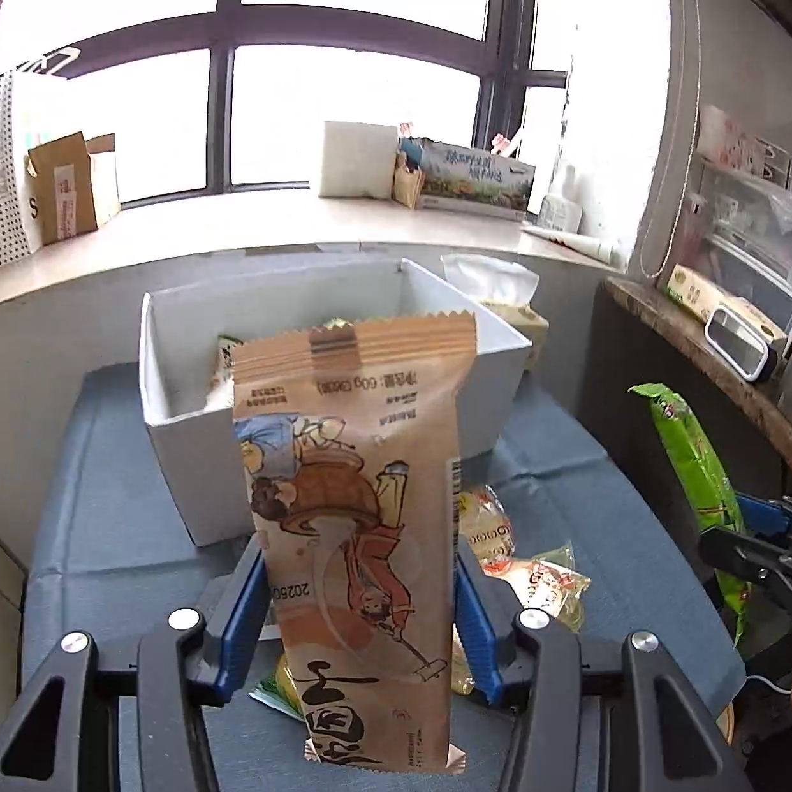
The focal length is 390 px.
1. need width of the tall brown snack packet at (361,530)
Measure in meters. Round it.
0.05 meters
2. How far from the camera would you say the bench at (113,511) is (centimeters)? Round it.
28 centimeters
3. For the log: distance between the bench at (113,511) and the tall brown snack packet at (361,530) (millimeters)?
279 millimeters
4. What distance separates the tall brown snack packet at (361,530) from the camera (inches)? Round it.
4 inches
